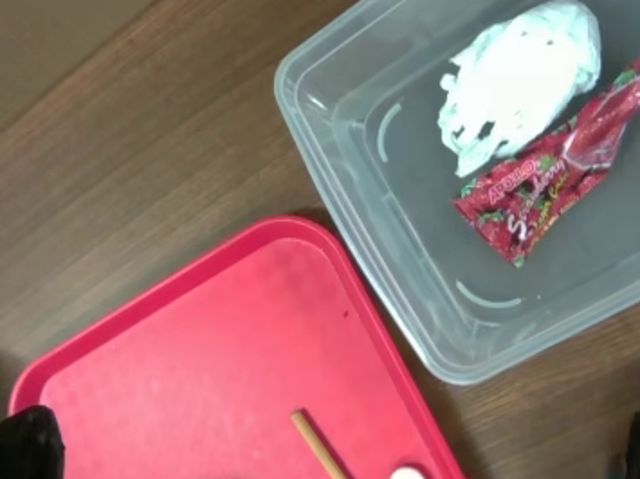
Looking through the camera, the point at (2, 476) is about 3.2 inches away.
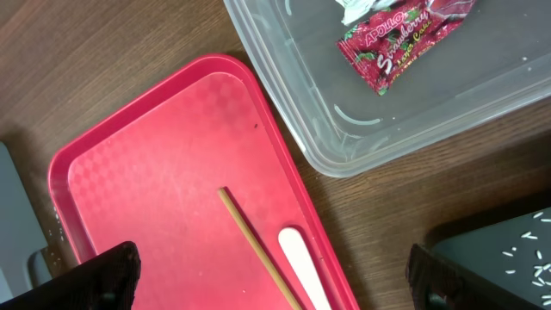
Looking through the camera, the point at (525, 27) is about 7.7 inches away.
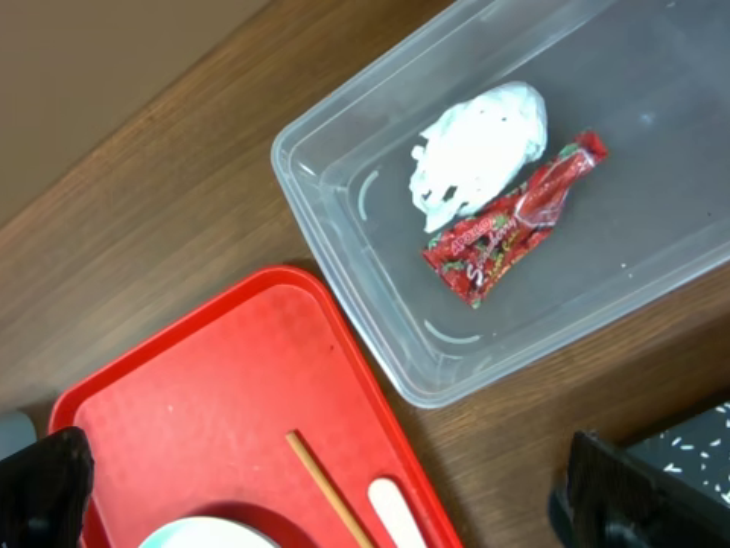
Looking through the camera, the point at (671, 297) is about 13.1 inches away.
